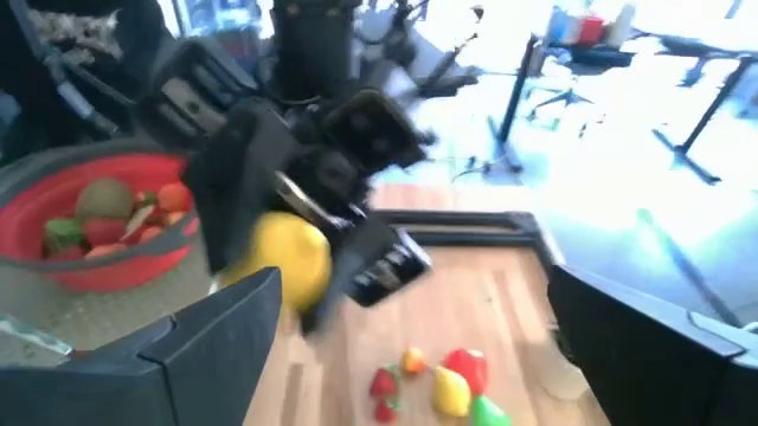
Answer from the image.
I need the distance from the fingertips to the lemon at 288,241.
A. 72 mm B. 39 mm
A.
